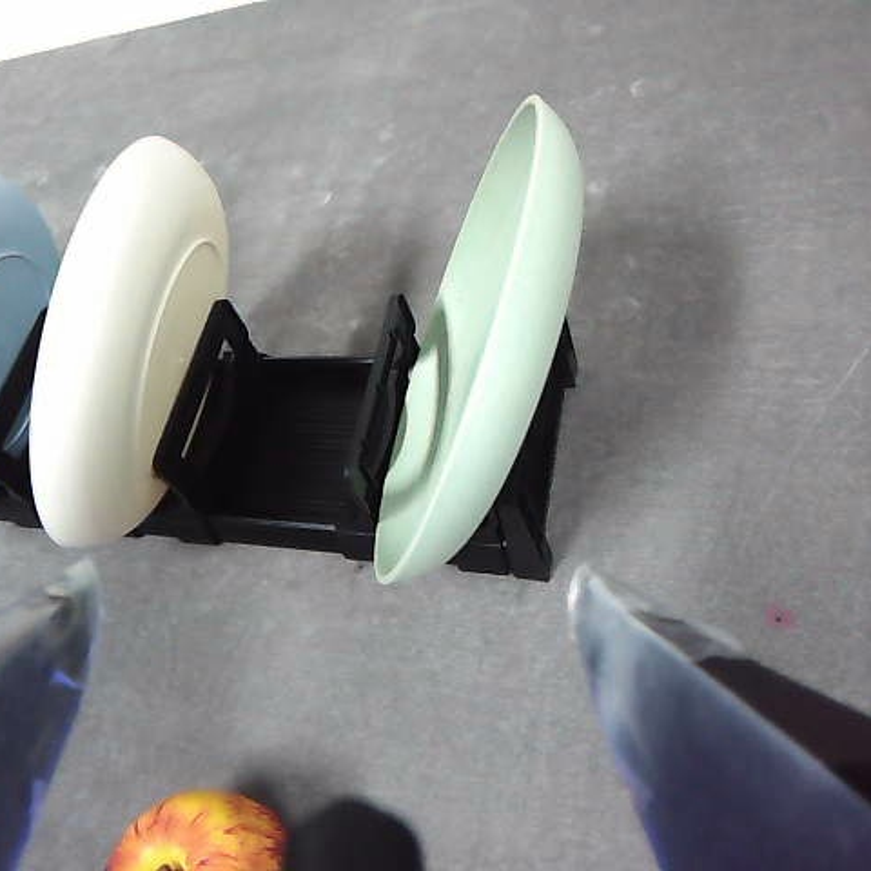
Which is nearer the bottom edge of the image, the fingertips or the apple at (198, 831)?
The apple at (198, 831) is nearer the bottom of the image than the fingertips.

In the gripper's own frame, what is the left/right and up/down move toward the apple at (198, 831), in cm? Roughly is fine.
Move 5 cm left and 17 cm down.

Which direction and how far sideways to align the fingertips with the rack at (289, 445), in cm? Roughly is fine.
Approximately 3 cm left.

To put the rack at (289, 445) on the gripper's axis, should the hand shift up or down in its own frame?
It's down in the gripper's frame.

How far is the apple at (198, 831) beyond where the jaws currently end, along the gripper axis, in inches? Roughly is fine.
4 in along the approach axis.

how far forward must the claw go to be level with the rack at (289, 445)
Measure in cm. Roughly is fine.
Around 31 cm forward.

